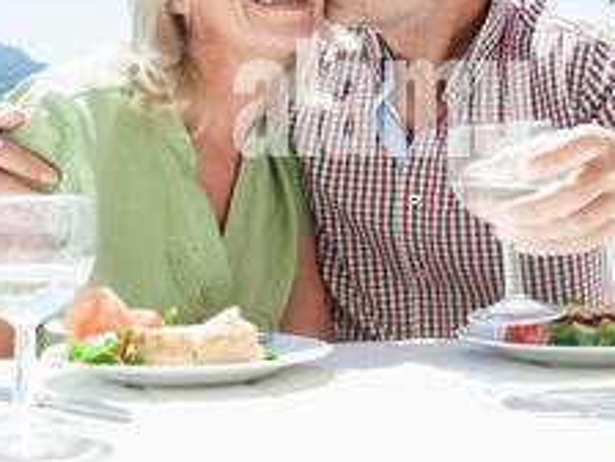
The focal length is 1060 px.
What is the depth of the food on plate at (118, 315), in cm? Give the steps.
Endpoints: (65, 333), (162, 315)
Actual span ≈ 10.3 cm
Span in pixels = √((162 − 65)² + (333 − 315)²) = 99 px
Depth = focal length × actual span ÷ span in pixels = 1060 × 10.3 ÷ 99 = 110.3 cm
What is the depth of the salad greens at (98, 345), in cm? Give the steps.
Endpoints: (66, 357), (136, 353)
Actual span ≈ 6.7 cm
Span in pixels = √((136 − 66)² + (357 − 353)²) = 70 px
Depth = focal length × actual span ÷ span in pixels = 1060 × 6.7 ÷ 70 = 101.5 cm
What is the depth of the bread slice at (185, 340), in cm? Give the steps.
Endpoints: (123, 342), (260, 336)
Actual span ≈ 12.7 cm
Span in pixels = √((260 − 123)² + (342 − 336)²) = 137 px
Depth = focal length × actual span ÷ span in pixels = 1060 × 12.7 ÷ 137 = 98.3 cm
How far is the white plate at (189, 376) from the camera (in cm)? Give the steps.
Endpoints: (46, 378), (326, 344)
Actual span ≈ 25.4 cm
Span in pixels = √((326 − 46)² + (378 − 344)²) = 282 px
Depth = focal length × actual span ÷ span in pixels = 1060 × 25.4 ÷ 282 = 95.5 cm
